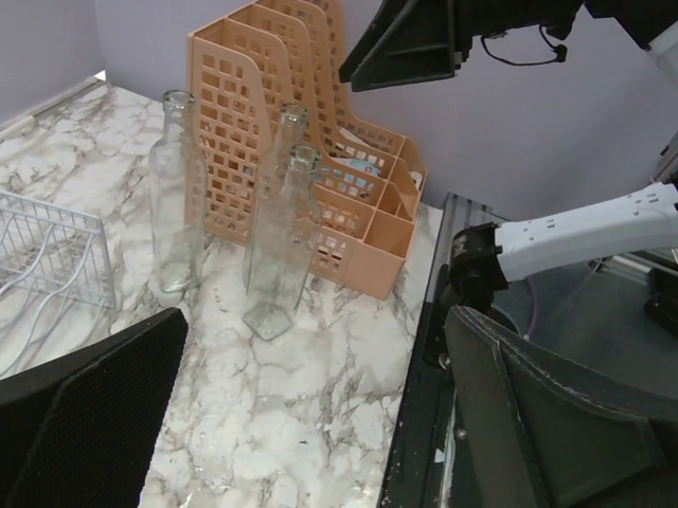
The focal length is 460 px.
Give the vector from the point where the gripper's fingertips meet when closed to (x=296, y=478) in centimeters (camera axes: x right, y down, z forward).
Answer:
(-3.6, 20.9, 31.4)

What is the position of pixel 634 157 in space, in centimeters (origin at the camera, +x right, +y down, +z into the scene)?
(49.6, -16.3, 76.8)

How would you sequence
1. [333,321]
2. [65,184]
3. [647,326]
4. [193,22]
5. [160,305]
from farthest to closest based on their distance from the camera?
[193,22], [647,326], [65,184], [333,321], [160,305]

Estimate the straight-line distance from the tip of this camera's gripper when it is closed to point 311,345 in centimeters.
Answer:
44.5

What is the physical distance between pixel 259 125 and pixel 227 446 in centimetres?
35.9

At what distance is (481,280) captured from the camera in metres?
0.57

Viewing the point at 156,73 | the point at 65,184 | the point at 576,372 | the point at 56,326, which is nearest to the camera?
the point at 576,372

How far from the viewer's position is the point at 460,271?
0.58 metres

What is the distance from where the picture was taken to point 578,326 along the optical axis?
727mm

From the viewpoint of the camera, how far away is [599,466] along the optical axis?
6.6 cm

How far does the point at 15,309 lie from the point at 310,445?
1.211 feet

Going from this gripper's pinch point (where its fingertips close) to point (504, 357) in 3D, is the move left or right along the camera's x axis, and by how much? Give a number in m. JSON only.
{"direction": "right", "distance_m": 0.045}

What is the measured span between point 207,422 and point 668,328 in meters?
0.75

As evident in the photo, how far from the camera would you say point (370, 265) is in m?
0.63

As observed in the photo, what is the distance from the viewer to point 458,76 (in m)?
0.77

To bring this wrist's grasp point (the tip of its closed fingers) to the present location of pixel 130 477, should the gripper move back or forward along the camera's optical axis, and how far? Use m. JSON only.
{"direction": "back", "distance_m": 0.040}

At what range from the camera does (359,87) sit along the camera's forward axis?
367 millimetres

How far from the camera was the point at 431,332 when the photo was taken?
63.9cm

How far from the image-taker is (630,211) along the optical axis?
1.630 feet

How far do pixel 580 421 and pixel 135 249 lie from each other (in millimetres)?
635

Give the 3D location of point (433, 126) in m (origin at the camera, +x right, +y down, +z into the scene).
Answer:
(0.171, -0.230, 0.830)

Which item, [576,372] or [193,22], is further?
[193,22]

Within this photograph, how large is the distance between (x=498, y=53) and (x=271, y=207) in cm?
49.7

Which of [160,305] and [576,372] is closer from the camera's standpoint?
[576,372]

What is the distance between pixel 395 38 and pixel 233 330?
0.38 metres

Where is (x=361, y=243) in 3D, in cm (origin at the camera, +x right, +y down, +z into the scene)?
(3.0, -1.3, 60.8)

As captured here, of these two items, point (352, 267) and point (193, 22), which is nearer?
point (352, 267)
